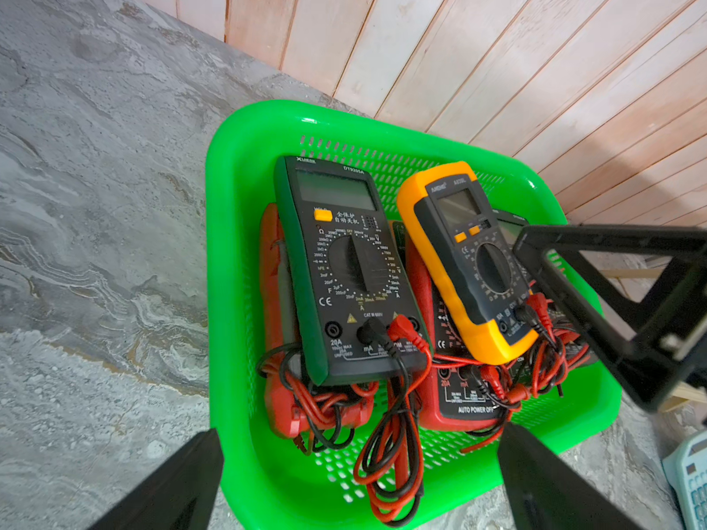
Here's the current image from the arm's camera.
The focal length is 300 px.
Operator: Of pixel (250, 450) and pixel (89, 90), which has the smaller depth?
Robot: Pixel (250, 450)
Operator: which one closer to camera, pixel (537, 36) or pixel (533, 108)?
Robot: Pixel (537, 36)
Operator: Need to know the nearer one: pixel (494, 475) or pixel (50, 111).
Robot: Pixel (494, 475)
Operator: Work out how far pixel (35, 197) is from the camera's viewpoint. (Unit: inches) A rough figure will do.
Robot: 9 inches
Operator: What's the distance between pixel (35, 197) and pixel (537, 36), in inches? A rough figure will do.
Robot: 19 inches
